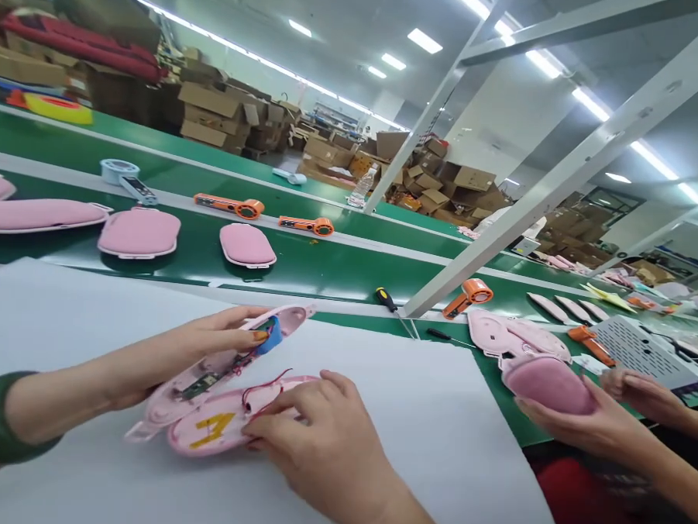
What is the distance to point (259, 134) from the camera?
3.709m

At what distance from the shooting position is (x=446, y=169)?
3.561m

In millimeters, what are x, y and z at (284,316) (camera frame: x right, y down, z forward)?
(-81, 94, 342)

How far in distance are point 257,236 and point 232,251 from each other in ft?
0.263

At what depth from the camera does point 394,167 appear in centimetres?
97.5

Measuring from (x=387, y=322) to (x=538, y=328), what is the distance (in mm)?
503

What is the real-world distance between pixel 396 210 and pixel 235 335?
160.1 centimetres

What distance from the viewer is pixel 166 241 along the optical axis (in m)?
0.526

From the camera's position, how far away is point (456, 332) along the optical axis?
0.624 metres

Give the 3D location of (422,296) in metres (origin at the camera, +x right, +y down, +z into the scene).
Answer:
(0.165, 0.102, 0.526)

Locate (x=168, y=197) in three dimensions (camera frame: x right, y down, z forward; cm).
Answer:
(-43.3, -20.9, 67.8)

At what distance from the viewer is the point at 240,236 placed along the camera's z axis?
0.581 metres

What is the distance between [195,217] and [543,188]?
0.747 meters

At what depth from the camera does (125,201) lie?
2.276 ft

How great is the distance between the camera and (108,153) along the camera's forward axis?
834 mm

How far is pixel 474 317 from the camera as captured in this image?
2.063ft
